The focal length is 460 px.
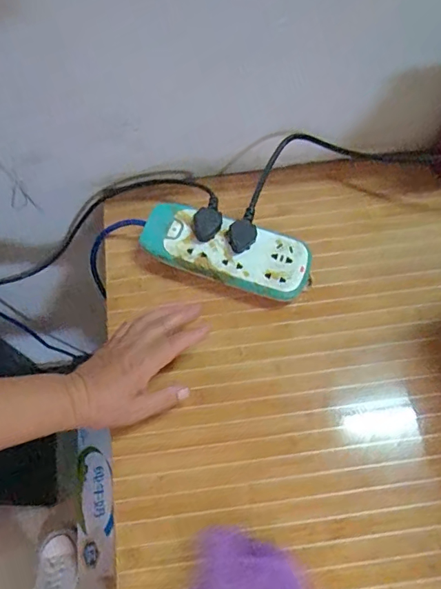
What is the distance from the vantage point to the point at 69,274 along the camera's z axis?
77.2cm

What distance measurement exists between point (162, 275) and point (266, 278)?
0.126m

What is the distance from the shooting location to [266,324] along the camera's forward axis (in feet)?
1.710

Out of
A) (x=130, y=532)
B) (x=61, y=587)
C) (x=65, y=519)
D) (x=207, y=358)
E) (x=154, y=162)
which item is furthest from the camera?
(x=65, y=519)

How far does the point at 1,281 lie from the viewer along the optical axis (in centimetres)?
75.6

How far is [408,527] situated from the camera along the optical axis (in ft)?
1.419

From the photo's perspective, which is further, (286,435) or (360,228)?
(360,228)

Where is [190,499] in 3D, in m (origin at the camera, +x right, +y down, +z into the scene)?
(-0.029, 0.198, 0.448)

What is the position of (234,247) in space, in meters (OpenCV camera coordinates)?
(0.016, -0.053, 0.520)

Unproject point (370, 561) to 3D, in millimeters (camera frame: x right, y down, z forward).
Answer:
(136, 242, 422)

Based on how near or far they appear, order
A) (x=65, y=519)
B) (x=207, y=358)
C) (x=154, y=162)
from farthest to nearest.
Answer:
(x=65, y=519), (x=154, y=162), (x=207, y=358)

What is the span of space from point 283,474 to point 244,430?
5.6 centimetres

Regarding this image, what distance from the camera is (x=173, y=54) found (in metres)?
0.460

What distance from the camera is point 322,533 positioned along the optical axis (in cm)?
43.2

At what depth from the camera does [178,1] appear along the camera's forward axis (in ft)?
1.339

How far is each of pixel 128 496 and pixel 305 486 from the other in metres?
0.172

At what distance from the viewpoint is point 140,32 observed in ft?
1.378

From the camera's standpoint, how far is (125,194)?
1.922 feet

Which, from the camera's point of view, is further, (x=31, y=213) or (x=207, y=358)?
(x=31, y=213)

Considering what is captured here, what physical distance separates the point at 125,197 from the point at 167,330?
0.221 metres

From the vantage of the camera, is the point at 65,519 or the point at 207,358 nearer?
the point at 207,358

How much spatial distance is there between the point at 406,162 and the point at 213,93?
258mm

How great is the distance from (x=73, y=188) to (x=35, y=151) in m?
0.072
